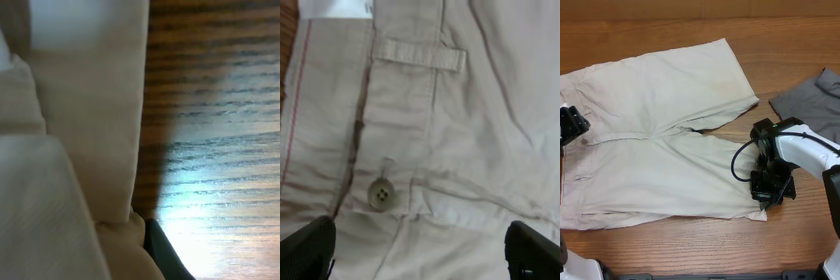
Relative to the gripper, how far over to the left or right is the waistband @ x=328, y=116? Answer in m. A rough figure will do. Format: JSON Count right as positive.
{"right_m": -0.05}
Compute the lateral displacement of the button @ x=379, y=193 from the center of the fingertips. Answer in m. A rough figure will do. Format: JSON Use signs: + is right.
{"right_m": -0.03}
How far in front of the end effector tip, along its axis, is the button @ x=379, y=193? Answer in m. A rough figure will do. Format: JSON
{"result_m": 0.06}
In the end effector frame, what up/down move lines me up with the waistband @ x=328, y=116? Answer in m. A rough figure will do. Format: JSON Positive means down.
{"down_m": -0.02}
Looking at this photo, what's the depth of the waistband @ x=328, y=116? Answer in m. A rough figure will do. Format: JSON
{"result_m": 0.15}
